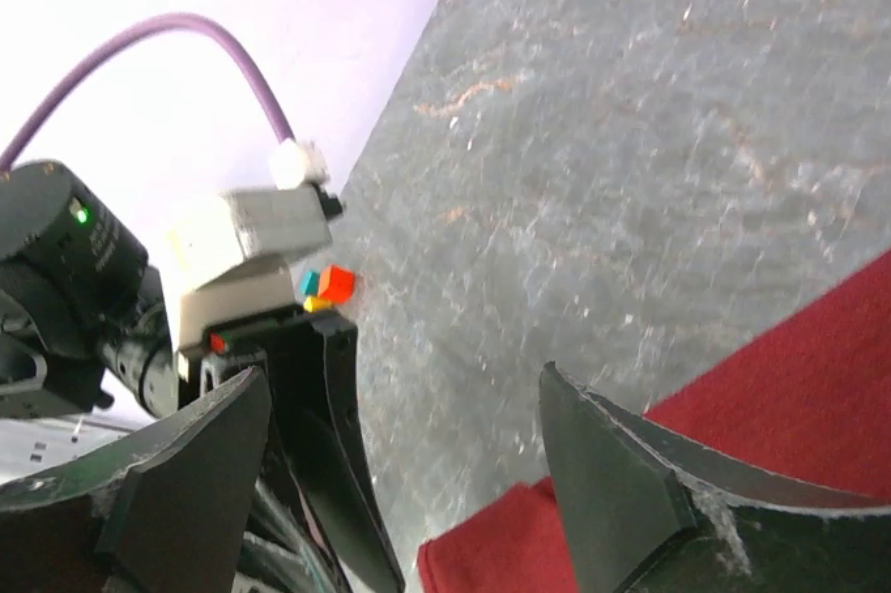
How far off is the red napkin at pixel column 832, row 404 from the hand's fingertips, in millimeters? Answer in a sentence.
The separation between the fingertips and the red napkin at pixel column 832, row 404 measures 127 mm.
